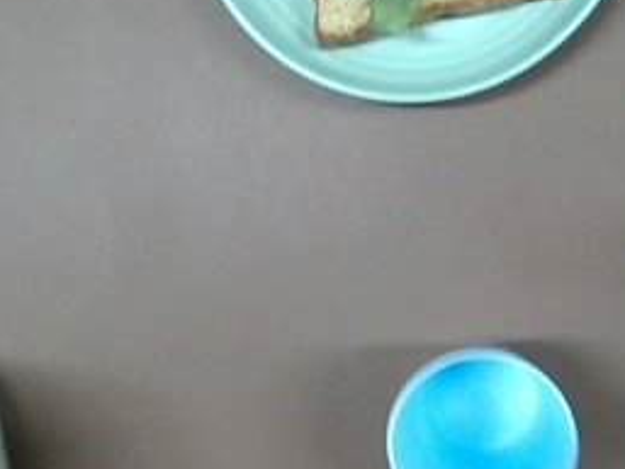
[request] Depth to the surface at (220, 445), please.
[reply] I'd estimate 47.8 cm.
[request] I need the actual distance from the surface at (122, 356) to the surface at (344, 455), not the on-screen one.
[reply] 12.3 cm or so.
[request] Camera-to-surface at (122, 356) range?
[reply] Looks like 48.4 cm.
